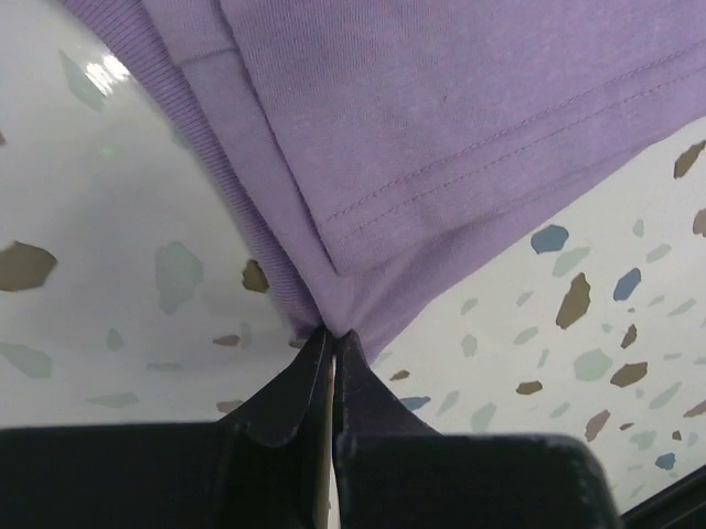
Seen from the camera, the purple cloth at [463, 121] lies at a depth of 125 mm.
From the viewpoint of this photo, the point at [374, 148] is 123 mm away.
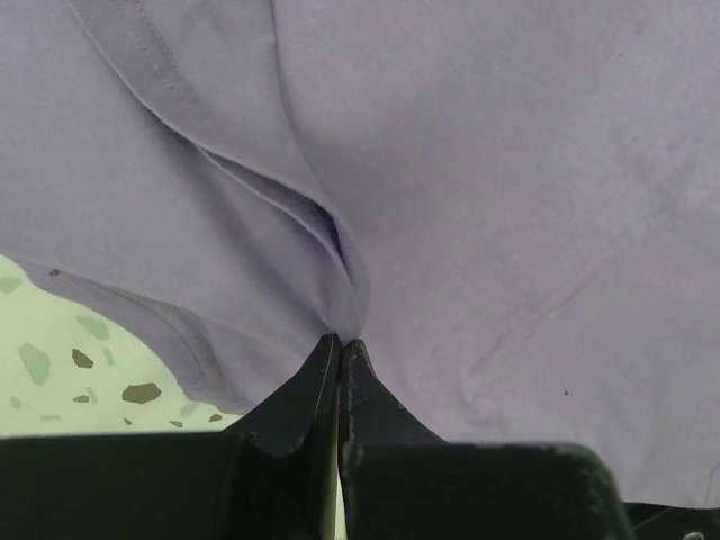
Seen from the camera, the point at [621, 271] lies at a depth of 206 mm.
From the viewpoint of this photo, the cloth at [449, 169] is 185 mm away.
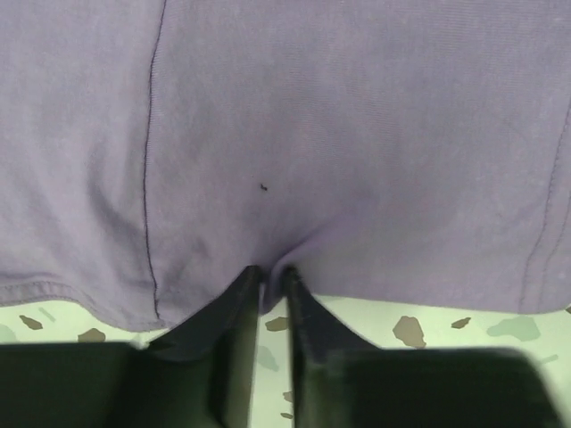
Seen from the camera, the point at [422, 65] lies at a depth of 106 mm.
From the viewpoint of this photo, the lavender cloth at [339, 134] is 118 mm away.
